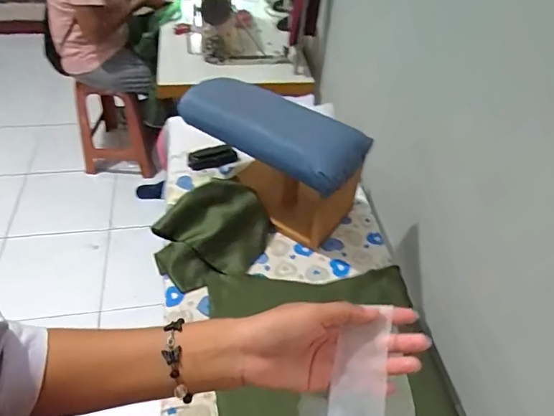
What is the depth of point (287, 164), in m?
0.736
